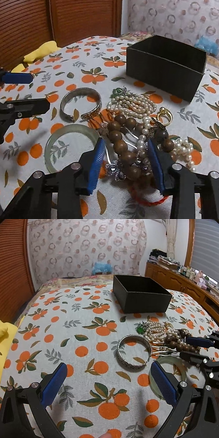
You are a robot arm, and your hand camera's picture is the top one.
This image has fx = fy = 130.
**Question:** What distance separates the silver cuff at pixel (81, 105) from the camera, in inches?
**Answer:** 7.6 in or so.

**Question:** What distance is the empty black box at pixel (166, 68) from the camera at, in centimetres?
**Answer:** 17.2 cm.

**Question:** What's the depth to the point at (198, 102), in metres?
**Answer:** Roughly 0.180 m from the viewpoint.

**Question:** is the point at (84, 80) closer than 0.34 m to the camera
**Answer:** Yes.

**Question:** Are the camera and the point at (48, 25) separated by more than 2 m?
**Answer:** No.

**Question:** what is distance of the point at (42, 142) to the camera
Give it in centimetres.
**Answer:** It's 15.3 cm away.

